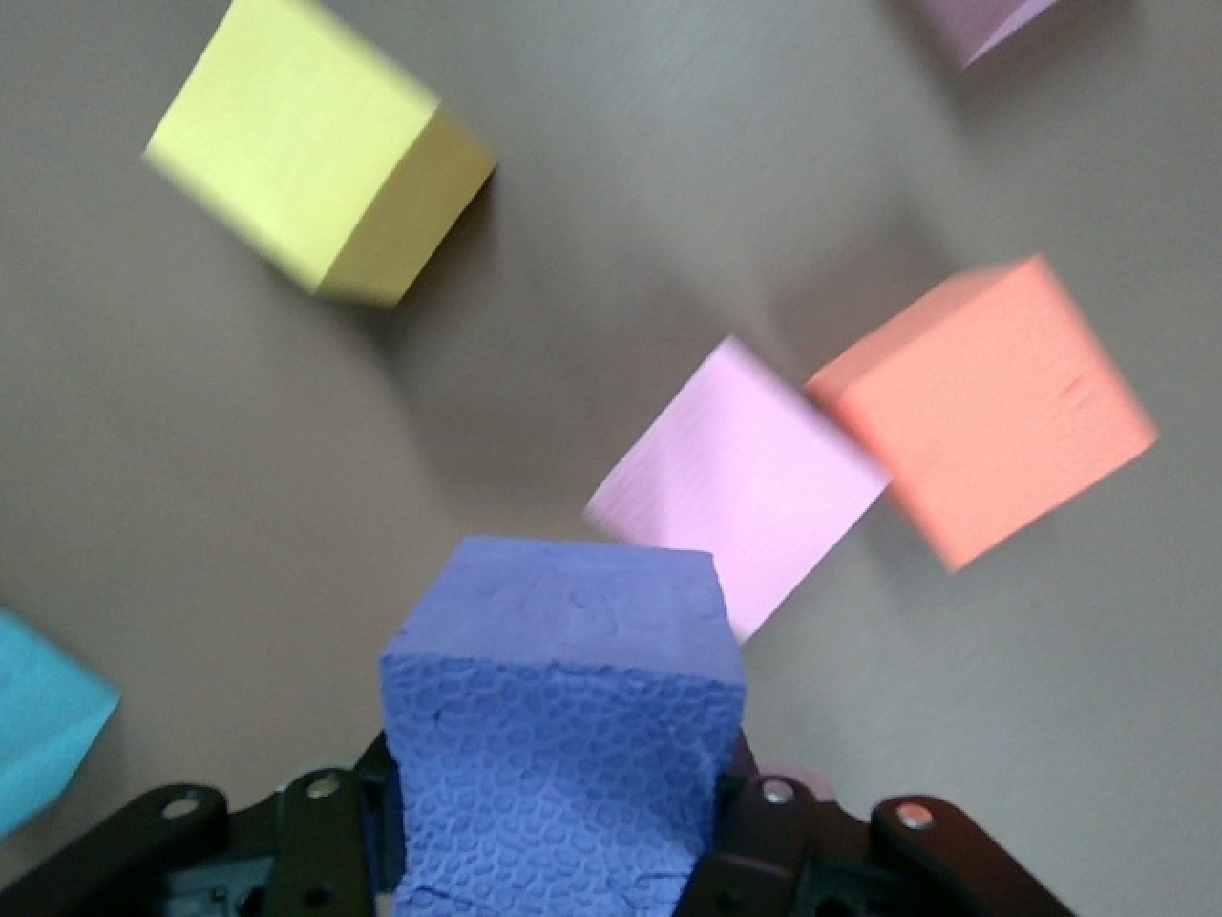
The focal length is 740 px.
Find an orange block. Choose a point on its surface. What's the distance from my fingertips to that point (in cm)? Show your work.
Where the fingertips would meet: at (570, 746), depth ≈ 16.4 cm
Orange block: at (995, 409), depth ≈ 19.4 cm
Forward = object depth - fingertip depth = 19.4 - 16.4 = 3.0 cm
Right of the fingertips ≈ 11.0 cm
Down from the fingertips ≈ -7.7 cm
Total distance = √(forward² + right² + down²) = √(3.0² + 11.0² + (-7.7)²) = 13.8 cm
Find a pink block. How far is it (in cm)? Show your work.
Location: (739, 476)
Edge pixels: (654, 422), (816, 562)
Span in the image = √((816 - 654)² + (562 - 422)²) = 214 px
Actual span ≈ 5.9 cm
Depth = focal length × actual span / span in the image = 740 × 5.9 / 214 = 20.4 cm
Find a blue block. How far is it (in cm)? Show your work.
Location: (562, 679)
Edge pixels: (386, 726), (737, 726)
Span in the image = 737 - 386 = 351 px
Actual span ≈ 5.7 cm
Depth = focal length × actual span / span in the image = 740 × 5.7 / 351 = 12.0 cm
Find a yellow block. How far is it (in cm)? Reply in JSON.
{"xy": [298, 132], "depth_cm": 20.2}
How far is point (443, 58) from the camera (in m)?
0.254
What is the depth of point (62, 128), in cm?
27.1
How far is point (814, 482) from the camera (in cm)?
20.1
